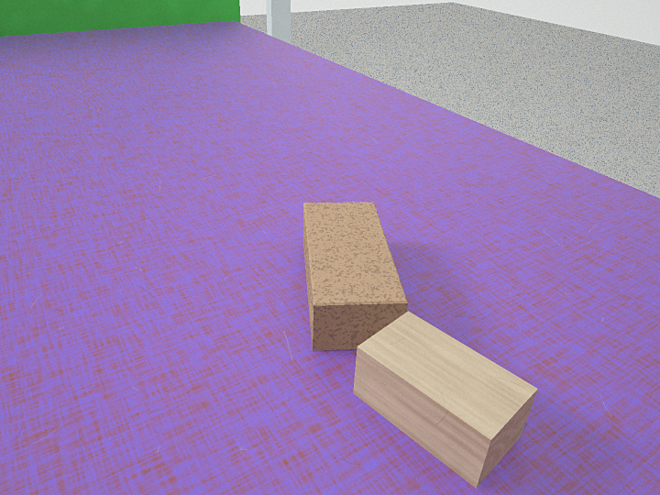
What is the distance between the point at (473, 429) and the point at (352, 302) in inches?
2.9
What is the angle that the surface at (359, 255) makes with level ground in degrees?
0
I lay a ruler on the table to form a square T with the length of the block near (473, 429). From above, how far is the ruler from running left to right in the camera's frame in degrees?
46
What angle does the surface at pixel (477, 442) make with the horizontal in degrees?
90
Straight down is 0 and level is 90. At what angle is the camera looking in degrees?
57
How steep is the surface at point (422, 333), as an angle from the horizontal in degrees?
0
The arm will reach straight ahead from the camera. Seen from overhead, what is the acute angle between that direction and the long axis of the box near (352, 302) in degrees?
6
